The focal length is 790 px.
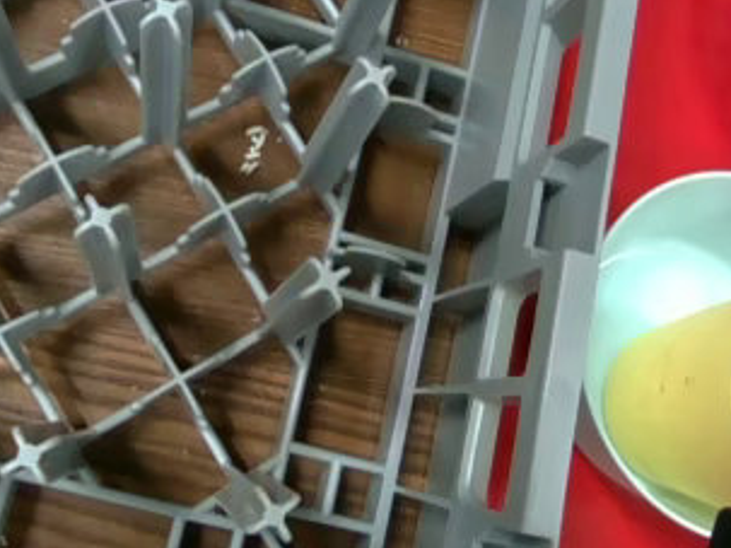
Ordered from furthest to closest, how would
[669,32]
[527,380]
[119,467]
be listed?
[669,32] → [119,467] → [527,380]

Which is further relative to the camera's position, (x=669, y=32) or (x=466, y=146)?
(x=669, y=32)

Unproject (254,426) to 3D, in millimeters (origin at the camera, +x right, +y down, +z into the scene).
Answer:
(-37, 50, 258)

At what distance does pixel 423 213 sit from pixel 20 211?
0.447 feet

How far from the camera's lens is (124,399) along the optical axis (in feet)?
0.820

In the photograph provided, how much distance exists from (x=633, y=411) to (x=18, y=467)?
0.193 m

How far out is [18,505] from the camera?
23.7 centimetres

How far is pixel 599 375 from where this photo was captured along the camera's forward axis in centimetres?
28.9

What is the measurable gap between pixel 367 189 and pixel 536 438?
5.12 inches

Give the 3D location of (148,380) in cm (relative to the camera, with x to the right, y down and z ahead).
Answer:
(-7.1, 3.5, 25.3)

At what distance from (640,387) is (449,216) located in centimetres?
8.4

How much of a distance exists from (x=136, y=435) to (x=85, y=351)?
32 mm

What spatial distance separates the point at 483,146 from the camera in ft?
0.845

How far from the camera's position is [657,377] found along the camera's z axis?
248 millimetres

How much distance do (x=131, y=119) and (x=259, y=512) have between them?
15.4 cm

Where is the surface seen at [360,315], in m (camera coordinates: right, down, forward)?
(-0.002, 0.014, 0.273)

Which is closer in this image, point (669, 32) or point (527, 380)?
point (527, 380)

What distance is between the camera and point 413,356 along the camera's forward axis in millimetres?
263

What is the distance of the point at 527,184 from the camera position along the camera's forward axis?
21.9 cm

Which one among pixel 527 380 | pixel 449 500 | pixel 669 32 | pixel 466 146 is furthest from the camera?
pixel 669 32

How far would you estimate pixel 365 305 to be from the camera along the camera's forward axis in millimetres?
260

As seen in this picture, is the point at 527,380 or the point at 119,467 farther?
the point at 119,467

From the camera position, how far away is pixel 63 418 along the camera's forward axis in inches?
9.26
